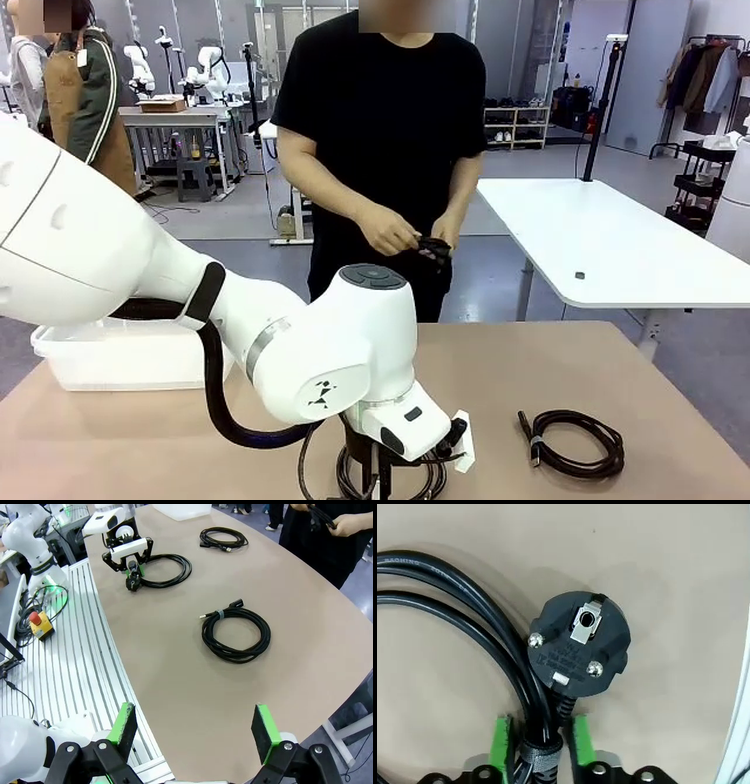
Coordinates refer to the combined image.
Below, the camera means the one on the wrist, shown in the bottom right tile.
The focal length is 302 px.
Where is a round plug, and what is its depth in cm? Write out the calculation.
Pixel: (581, 644)
Edge pixels: (569, 697), (587, 592)
Apparent size = √((587 − 569)² + (697 − 592)²) = 107 px
Actual size ≈ 3.8 cm
Distance from the camera = focal length × actual size ÷ apparent size = 302 × 3.8 ÷ 107 = 10.7 cm
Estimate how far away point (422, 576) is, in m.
0.121
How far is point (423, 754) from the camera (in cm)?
16.3
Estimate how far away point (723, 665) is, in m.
0.145
